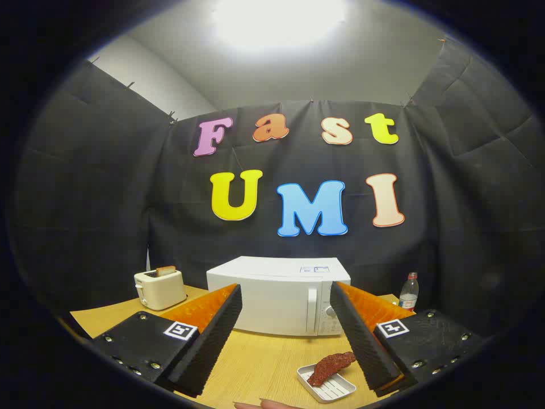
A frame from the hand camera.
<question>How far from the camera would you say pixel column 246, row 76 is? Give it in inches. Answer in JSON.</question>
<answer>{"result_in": 68.5}</answer>
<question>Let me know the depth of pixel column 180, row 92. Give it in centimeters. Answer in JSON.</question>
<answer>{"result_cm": 157.6}</answer>
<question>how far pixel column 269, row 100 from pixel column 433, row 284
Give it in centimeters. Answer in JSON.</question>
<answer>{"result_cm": 269.8}</answer>
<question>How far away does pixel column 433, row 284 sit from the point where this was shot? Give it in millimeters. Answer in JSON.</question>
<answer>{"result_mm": 538}</answer>
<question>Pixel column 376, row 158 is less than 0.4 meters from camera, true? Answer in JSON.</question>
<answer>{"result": false}</answer>
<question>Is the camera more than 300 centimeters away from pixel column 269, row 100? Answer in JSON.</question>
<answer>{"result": false}</answer>
